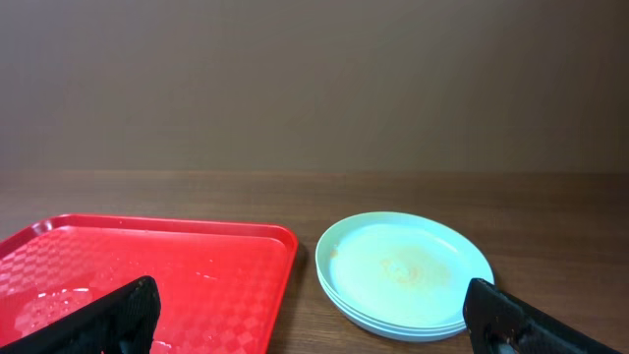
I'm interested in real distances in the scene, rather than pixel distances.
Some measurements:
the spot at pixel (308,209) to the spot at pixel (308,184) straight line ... 9 cm.
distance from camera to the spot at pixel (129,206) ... 54 cm.
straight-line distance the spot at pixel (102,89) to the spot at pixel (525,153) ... 79 cm.
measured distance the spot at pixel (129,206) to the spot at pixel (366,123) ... 43 cm.
